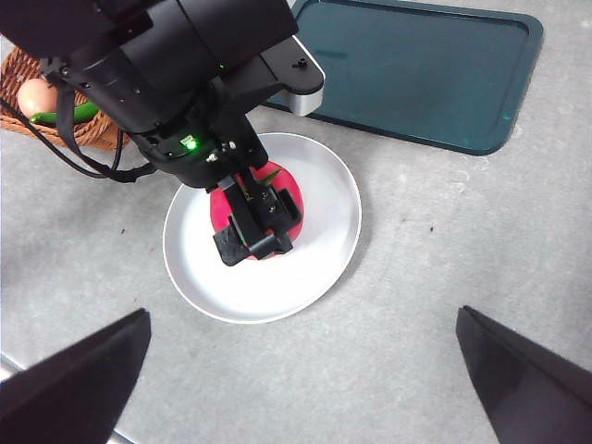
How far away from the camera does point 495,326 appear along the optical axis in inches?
4.12

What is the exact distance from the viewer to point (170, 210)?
40.2cm

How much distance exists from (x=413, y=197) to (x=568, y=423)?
30.0 centimetres

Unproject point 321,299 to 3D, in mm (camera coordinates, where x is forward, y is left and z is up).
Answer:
(350, -15, -66)

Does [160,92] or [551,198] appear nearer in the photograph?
[160,92]

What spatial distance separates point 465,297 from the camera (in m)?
0.324

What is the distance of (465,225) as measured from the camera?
1.138 feet

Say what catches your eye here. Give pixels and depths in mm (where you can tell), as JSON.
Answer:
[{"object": "tomato", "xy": [222, 209]}, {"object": "basket", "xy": [18, 70], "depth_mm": 501}, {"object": "plate", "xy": [305, 269], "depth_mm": 359}, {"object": "green pepper", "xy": [85, 113], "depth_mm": 459}]

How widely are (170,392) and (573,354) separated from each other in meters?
0.307

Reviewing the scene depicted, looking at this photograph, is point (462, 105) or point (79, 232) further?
point (79, 232)

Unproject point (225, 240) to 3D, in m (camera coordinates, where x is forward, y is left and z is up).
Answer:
(0.302, 0.057, -0.014)

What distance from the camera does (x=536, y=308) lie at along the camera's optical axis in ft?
1.014

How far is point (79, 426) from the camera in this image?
0.298ft

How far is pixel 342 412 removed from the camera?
311 millimetres

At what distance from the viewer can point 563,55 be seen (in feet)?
1.279

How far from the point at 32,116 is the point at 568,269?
1.717 ft

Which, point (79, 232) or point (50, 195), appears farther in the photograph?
point (50, 195)

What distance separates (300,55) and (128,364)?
0.193m
